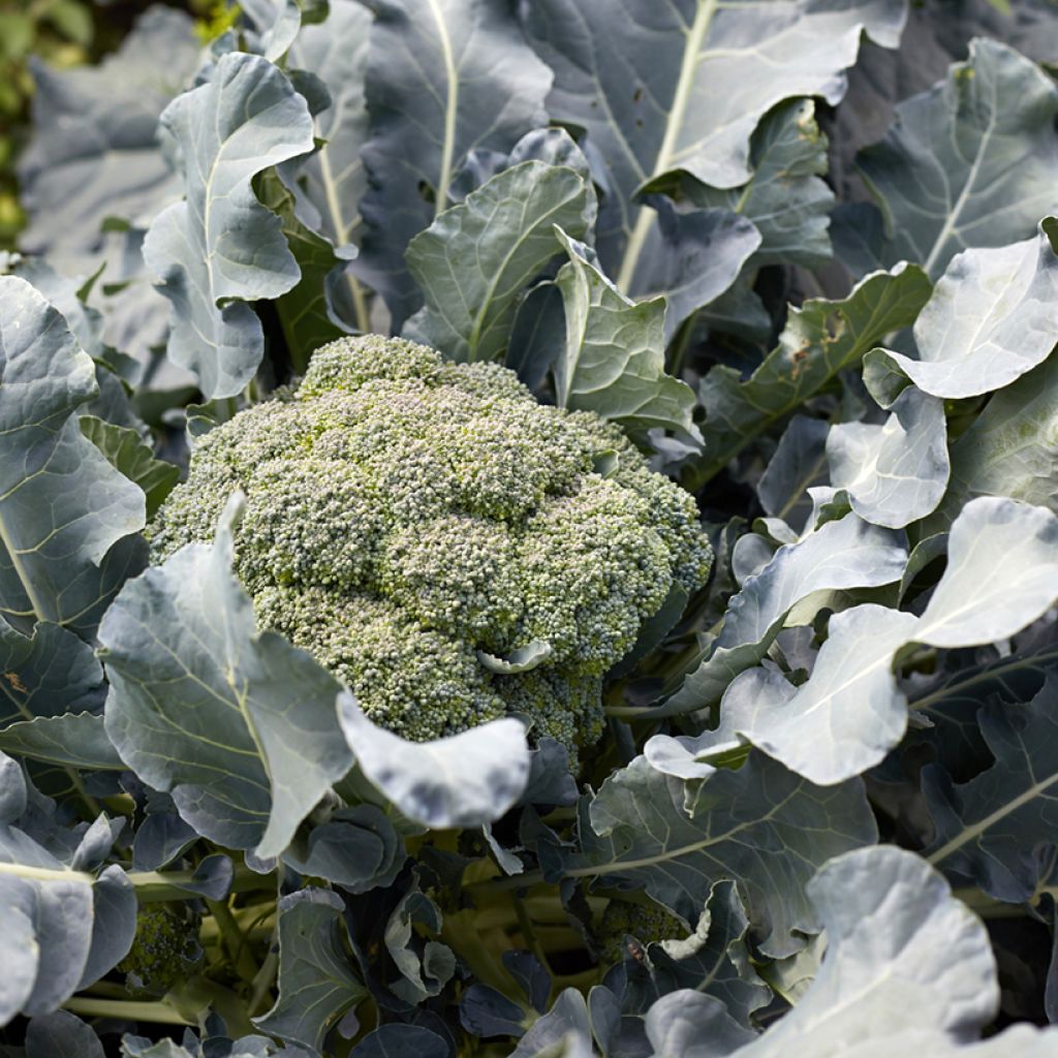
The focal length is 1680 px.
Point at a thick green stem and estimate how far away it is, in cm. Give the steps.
Position in the image: (125, 1010)
Opposite edges: (62, 1004), (192, 1022)
Apparent span = √((192 - 62)² + (1022 - 1004)²) = 131 px
Physical span ≈ 4.3 cm
Depth = focal length · physical span / apparent span = 1680 · 4.3 / 131 = 55.1 cm
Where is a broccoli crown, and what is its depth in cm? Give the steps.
Position in the image: (441, 534)
Opposite edges: (191, 458), (699, 585)
Apparent span = √((699 - 191)² + (585 - 458)²) = 524 px
Physical span ≈ 16.6 cm
Depth = focal length · physical span / apparent span = 1680 · 16.6 / 524 = 53.2 cm
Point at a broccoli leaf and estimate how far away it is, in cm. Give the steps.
Position in the image: (217, 702)
Opposite edges: (150, 571), (290, 838)
Apparent span = √((290 - 150)² + (838 - 571)²) = 301 px
Physical span ≈ 8.4 cm
Depth = focal length · physical span / apparent span = 1680 · 8.4 / 301 = 46.9 cm
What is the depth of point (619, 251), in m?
0.67
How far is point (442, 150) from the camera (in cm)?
64.0
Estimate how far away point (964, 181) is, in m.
0.65
